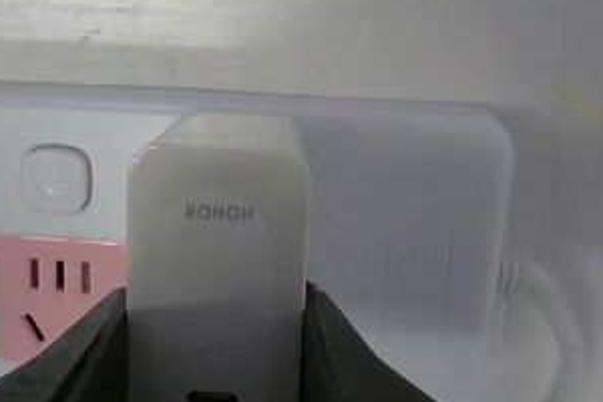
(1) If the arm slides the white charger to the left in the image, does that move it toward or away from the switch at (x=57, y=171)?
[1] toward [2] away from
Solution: 1
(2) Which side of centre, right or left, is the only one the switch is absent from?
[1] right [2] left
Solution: 1
